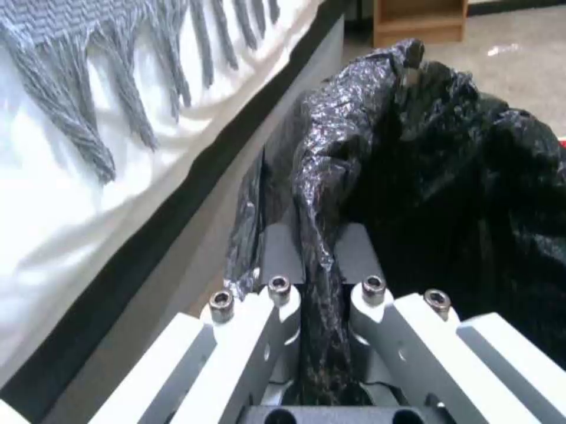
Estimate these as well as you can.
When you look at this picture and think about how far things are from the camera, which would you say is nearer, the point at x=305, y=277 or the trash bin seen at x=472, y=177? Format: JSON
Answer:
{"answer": "point at x=305, y=277"}
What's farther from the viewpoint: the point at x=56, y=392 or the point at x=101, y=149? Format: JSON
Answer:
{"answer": "point at x=56, y=392"}
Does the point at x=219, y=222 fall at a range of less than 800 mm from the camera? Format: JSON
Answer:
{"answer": true}
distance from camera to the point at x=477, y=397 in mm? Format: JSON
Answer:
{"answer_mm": 61}
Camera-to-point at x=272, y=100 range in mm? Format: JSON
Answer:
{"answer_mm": 678}
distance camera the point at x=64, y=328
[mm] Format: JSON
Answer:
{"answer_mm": 305}
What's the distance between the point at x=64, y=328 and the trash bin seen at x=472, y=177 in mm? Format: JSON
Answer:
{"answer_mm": 390}
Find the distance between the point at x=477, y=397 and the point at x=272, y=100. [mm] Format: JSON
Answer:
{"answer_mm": 661}
